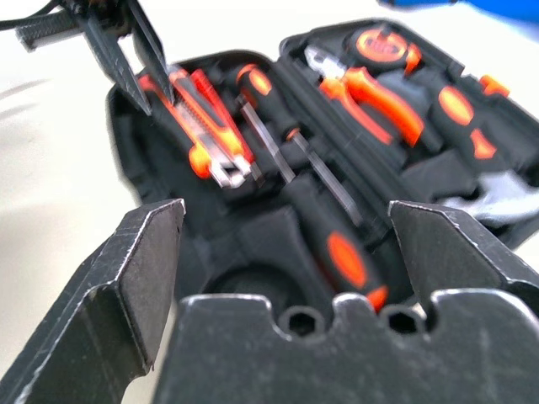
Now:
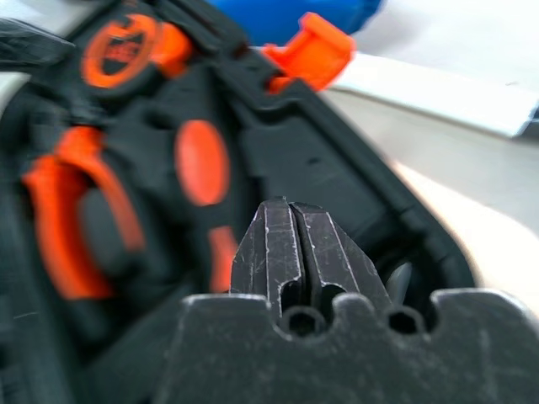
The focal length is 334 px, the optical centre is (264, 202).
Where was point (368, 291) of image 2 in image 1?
on the gripper
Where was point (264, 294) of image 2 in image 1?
on the gripper
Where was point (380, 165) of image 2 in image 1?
out of view
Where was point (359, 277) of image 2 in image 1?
on the gripper
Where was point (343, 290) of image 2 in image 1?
on the gripper
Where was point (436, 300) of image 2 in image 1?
on the gripper
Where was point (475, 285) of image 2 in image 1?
on the gripper
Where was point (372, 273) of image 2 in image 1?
on the gripper
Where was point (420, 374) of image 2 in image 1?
on the gripper
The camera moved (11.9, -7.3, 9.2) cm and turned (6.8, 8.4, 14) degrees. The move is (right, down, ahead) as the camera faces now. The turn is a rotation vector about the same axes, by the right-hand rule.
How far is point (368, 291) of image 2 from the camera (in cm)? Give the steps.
Same point in image 1: it moves with the camera, so can't triangulate
Depth by eye ≈ 6.1 cm
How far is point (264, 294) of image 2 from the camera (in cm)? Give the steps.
Same point in image 1: it moves with the camera, so can't triangulate
Depth by eye ≈ 6.0 cm
